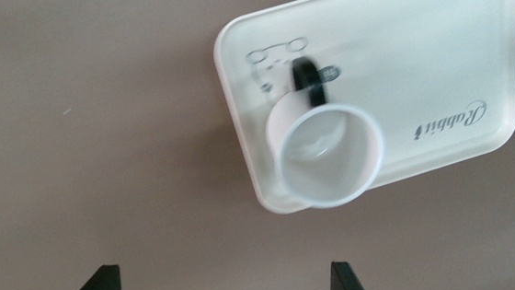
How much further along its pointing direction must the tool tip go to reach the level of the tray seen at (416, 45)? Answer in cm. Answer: 21.4 cm
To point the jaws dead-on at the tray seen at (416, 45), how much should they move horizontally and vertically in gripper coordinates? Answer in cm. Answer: right: 18.1 cm, up: 13.8 cm
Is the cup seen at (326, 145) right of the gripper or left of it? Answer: right
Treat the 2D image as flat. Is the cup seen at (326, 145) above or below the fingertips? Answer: above
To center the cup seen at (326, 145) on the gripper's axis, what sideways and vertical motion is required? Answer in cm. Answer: right: 9.3 cm, up: 3.2 cm
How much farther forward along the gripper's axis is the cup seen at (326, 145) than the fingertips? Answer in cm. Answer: 23.2 cm
